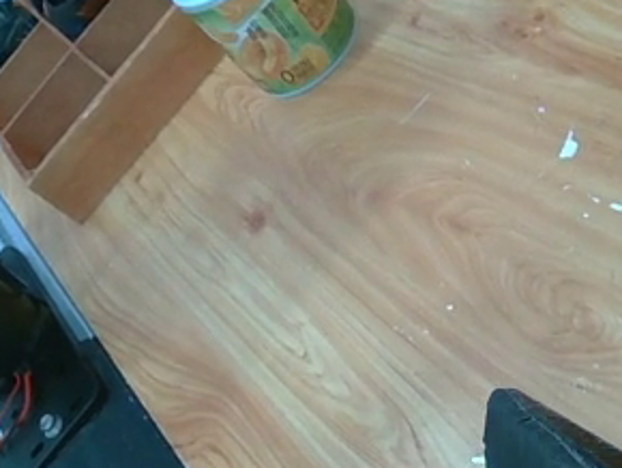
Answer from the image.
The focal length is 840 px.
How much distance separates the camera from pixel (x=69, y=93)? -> 0.603m.
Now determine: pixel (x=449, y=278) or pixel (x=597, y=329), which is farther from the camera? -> Pixel (x=449, y=278).
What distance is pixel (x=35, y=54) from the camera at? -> 0.657m.
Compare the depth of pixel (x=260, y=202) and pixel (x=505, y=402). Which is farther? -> Pixel (x=260, y=202).
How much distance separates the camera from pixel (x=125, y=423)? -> 0.441m.
